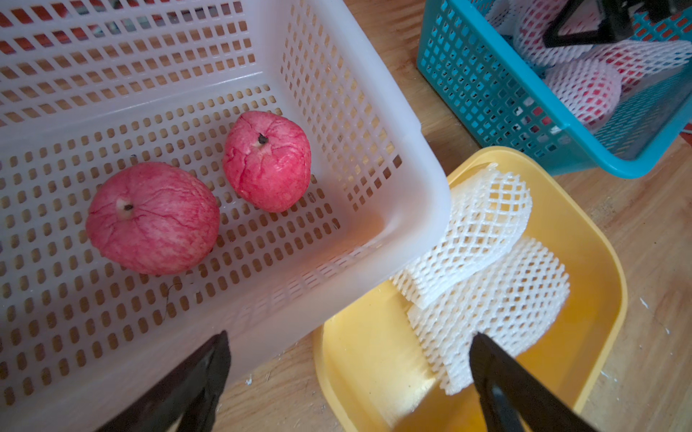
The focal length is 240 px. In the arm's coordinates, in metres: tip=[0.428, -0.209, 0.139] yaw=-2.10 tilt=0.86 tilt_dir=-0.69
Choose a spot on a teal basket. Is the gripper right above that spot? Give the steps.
Teal basket: at (488, 86)
Going straight down, the gripper lands at: (325, 327)
Gap right in the image ≈ 0.144 m
Gap up in the image ≈ 0.201 m
Image right, in the arm's axes = (cos(yaw), sin(yaw)) = (cos(-2.10), sin(-2.10)) = (-0.505, -0.863)
Image up, in the arm's axes = (-sin(yaw), cos(yaw)) = (0.863, -0.505)
Move = gap right × image right + gap up × image up = 0.144 × (-0.505, -0.863) + 0.201 × (0.863, -0.505) = (0.101, -0.226) m
Goal = tip + move = (0.428, -0.209) + (0.101, -0.226) = (0.529, -0.435) m
Length of the move = √(0.101² + (-0.226)²) = 0.248 m
Lined up (within 0.02 m)? 0.248 ≥ 0.02, so no
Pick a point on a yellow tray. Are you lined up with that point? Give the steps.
Yellow tray: at (380, 387)
Going straight down, the gripper lands at: (325, 327)
Gap right in the image ≈ 0.047 m
Gap up in the image ≈ -0.042 m
Image right, in the arm's axes = (cos(yaw), sin(yaw)) = (cos(-2.10), sin(-2.10)) = (-0.505, -0.863)
Image up, in the arm's axes = (-sin(yaw), cos(yaw)) = (0.863, -0.505)
Move = gap right × image right + gap up × image up = 0.047 × (-0.505, -0.863) + (-0.042) × (0.863, -0.505) = (-0.060, -0.019) m
Goal = tip + move = (0.428, -0.209) + (-0.060, -0.019) = (0.368, -0.228) m
Length of the move = √((-0.060)² + (-0.019)²) = 0.063 m
Lined up (within 0.02 m)? 0.063 ≥ 0.02, so no
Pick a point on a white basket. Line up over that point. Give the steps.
White basket: at (121, 98)
Going straight down, the gripper lands at: (325, 327)
Gap right in the image ≈ -0.190 m
Gap up in the image ≈ 0.177 m
Image right, in the arm's axes = (cos(yaw), sin(yaw)) = (cos(-2.10), sin(-2.10)) = (-0.505, -0.863)
Image up, in the arm's axes = (-sin(yaw), cos(yaw)) = (0.863, -0.505)
Move = gap right × image right + gap up × image up = -0.190 × (-0.505, -0.863) + 0.177 × (0.863, -0.505) = (0.249, 0.075) m
Goal = tip + move = (0.428, -0.209) + (0.249, 0.075) = (0.677, -0.134) m
Length of the move = √(0.249² + 0.075²) = 0.260 m
Lined up to begin with (within 0.02 m)? 0.260 ≥ 0.02, so no
